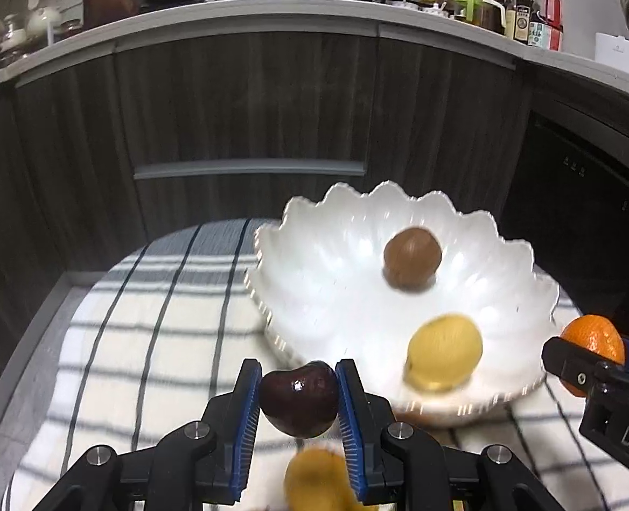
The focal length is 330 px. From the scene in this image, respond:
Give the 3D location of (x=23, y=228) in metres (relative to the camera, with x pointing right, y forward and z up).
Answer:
(-0.857, 0.699, 0.107)

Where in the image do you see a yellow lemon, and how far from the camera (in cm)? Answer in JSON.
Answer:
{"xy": [444, 349], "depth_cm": 21.6}

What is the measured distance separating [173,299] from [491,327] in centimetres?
32.3

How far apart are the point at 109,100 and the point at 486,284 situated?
849 millimetres

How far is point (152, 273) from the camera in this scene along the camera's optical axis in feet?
1.131

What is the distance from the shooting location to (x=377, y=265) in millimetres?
362

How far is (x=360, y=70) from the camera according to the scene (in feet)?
2.123

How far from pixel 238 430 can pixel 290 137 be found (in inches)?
29.12

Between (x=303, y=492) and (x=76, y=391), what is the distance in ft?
0.688

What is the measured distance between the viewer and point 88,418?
0.194m

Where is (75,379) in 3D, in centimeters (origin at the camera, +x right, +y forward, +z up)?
(-21.1, 22.2, -10.5)

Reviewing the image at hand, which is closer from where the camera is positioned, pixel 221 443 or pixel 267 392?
pixel 221 443

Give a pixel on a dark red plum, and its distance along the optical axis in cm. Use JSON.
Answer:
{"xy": [299, 399], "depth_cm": 9.9}

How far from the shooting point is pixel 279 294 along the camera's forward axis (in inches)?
10.93

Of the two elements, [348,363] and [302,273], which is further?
[302,273]

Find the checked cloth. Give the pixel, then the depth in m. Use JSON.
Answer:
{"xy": [140, 376], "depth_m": 0.236}

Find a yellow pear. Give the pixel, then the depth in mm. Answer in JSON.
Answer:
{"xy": [328, 503], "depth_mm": 146}

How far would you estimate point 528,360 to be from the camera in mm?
220

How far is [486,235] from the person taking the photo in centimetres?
34.1

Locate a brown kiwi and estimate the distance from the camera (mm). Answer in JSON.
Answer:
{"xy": [412, 258], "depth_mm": 313}

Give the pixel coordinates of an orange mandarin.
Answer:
(592,341)

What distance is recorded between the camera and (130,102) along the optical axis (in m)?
0.643

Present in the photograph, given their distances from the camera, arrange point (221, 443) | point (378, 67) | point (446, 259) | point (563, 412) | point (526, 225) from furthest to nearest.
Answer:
point (526, 225)
point (378, 67)
point (446, 259)
point (563, 412)
point (221, 443)
